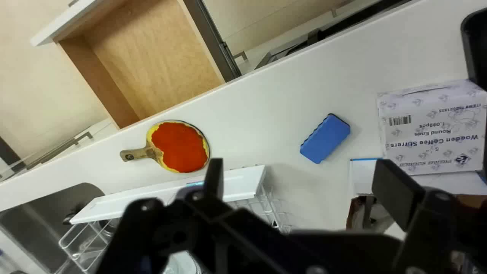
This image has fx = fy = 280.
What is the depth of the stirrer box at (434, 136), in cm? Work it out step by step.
True size ≈ 14.7 cm
Edge pixels: (431, 85), (437, 173)
Size in the image = sqrt((437 - 431)^2 + (173 - 85)^2) = 88 px
Distance = focal length * true size / size in the image = 280 * 14.7 / 88 = 46.8 cm
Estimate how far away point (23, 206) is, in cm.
137.2
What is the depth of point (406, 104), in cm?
43.7
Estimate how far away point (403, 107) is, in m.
0.439
